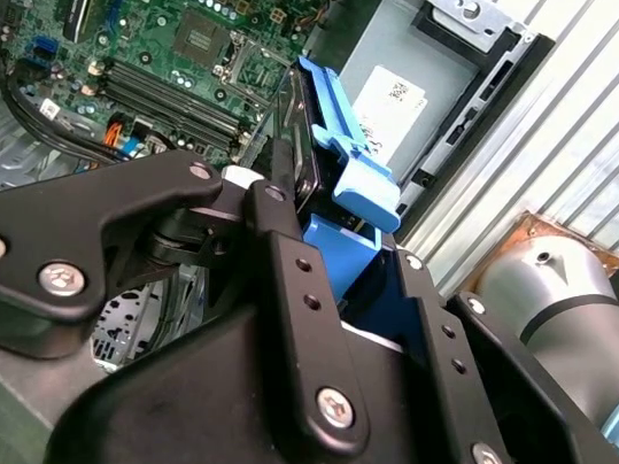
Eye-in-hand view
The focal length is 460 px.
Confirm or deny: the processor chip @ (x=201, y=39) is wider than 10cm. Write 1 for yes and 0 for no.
0

